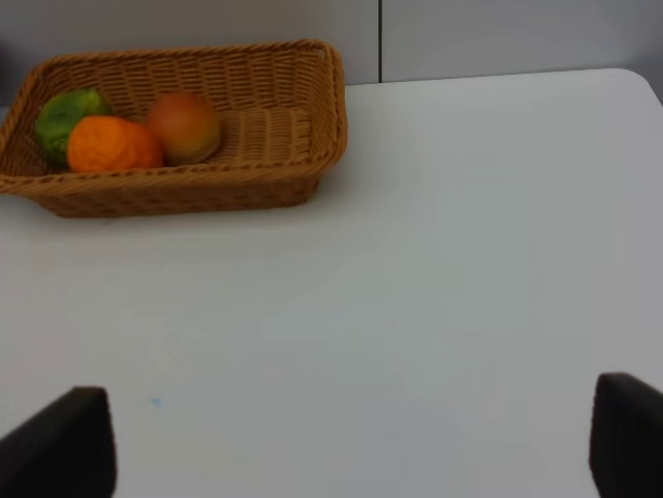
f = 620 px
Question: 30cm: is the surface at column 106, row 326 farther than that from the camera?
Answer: yes

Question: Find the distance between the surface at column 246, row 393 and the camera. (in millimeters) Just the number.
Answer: 423

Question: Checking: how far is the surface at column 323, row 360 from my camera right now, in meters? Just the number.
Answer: 0.437

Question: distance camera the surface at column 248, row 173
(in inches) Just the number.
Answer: 18.9

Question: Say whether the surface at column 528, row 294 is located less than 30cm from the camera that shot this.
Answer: no

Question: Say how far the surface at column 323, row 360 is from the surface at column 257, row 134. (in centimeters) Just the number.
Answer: 26.6

